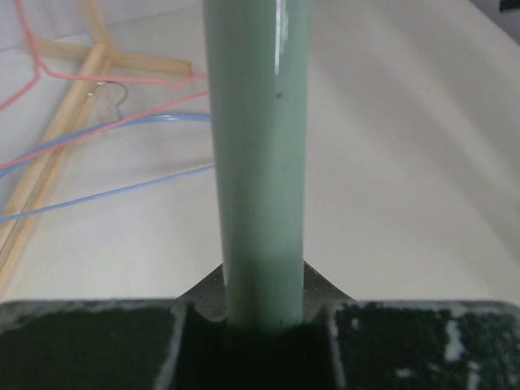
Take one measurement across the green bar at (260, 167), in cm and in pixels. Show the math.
Physical size ~ 1.5 cm
Opposite edges: (216, 167), (304, 167)
Size in the image = 304 - 216 = 88 px
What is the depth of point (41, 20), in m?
0.557
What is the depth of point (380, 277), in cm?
43.6
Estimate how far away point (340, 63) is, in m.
0.608
